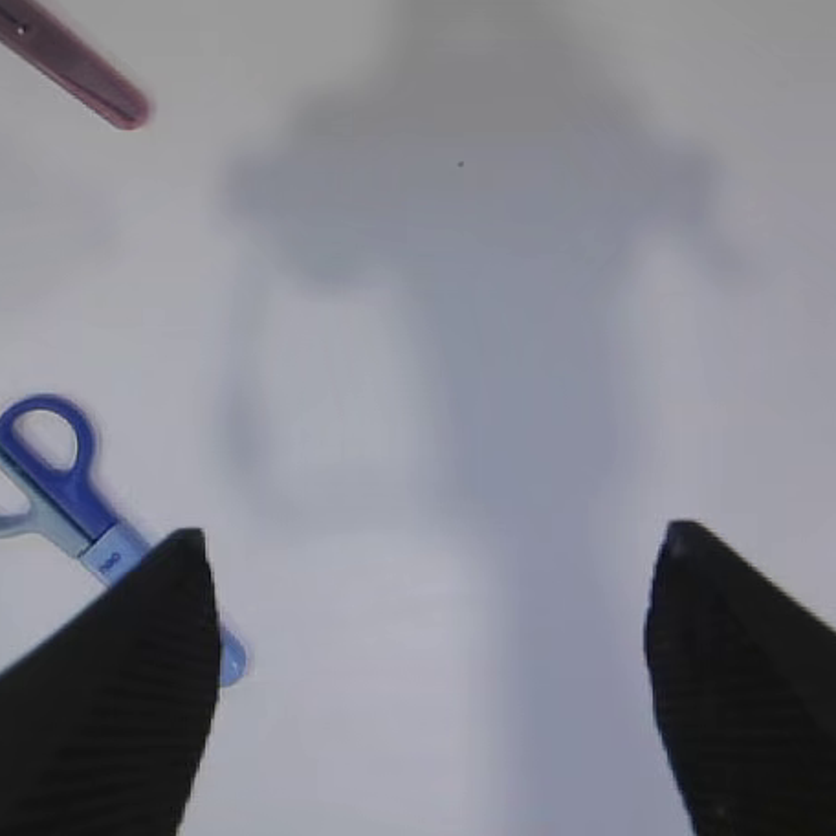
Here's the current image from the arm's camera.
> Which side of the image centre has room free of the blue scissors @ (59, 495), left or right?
right
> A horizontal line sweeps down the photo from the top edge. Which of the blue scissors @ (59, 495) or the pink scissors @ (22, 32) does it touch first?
the pink scissors
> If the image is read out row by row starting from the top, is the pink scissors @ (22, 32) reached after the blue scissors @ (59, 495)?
no
